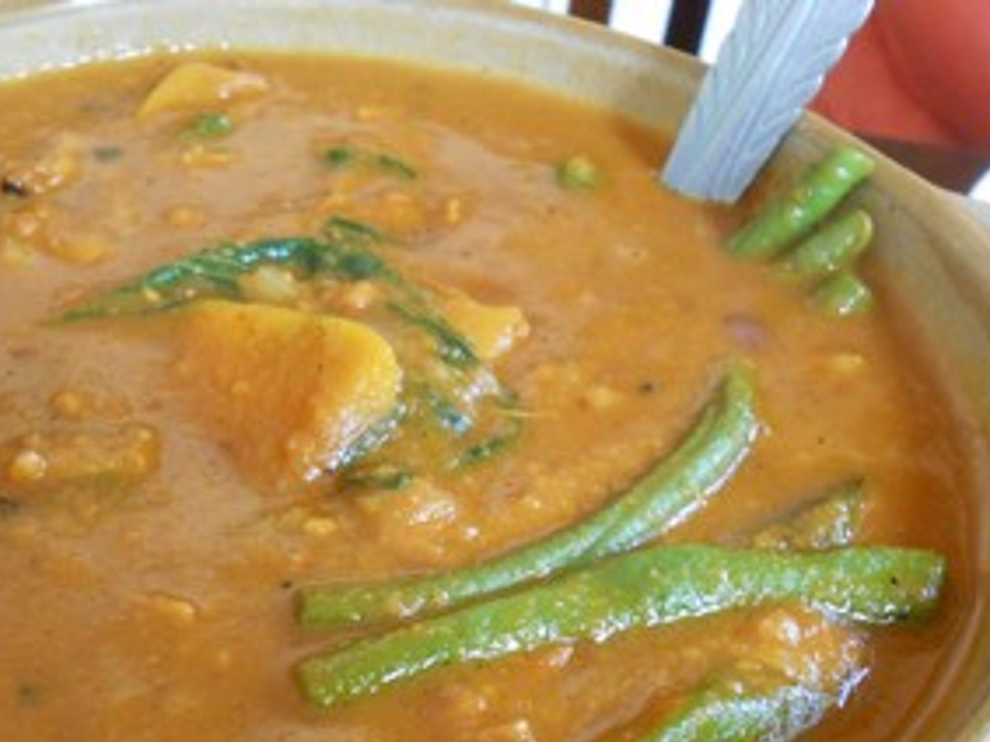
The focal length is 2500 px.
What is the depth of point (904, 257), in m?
0.392
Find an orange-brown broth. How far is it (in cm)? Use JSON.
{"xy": [201, 565], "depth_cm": 33.7}
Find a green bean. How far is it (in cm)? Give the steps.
Position in the image: (627, 607)
Edge pixels: (299, 663), (942, 558)
Size in the image = √((942 − 299)² + (663 − 558)²) = 652 px
True size ≈ 8.7 cm
Distance from the camera = focal length × true size ÷ size in the image = 2500 × 8.7 ÷ 652 = 33.4 cm
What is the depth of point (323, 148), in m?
0.422
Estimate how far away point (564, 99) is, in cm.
43.7
